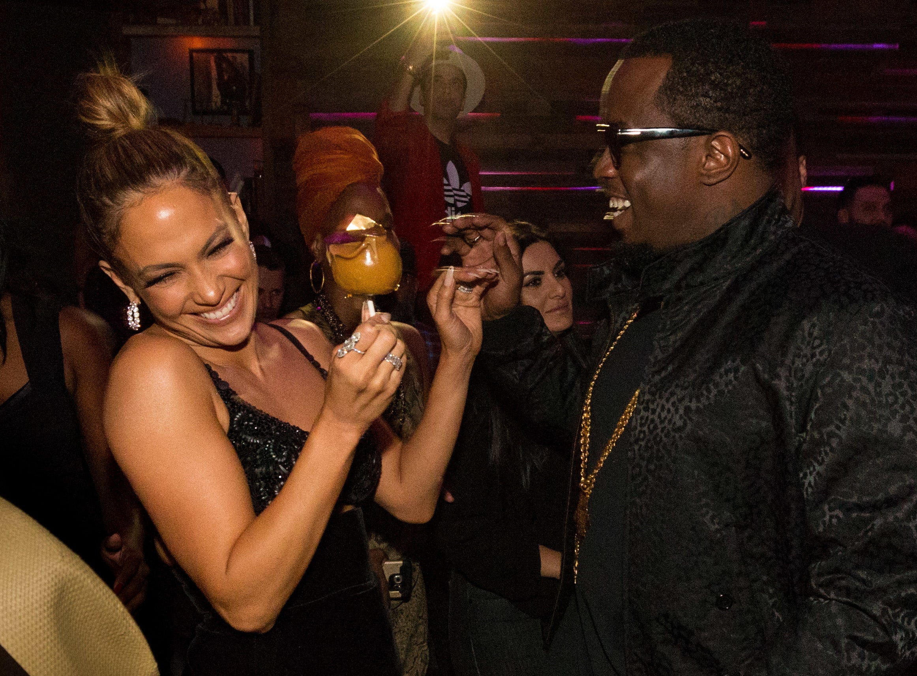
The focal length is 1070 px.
Is the distance from the camera to the necklace chain pendant @ (584, 451) smaller than the distance from the camera to the orange head wrap @ (330, 173)?
Yep
How far does the black sunglasses @ (648, 135) lie from the point of view of this shot? Tell me briefly.
I'd say 101.3 cm.
What is the depth value of pixel (788, 342)? Tell me briefly.
Close to 87.6 cm.
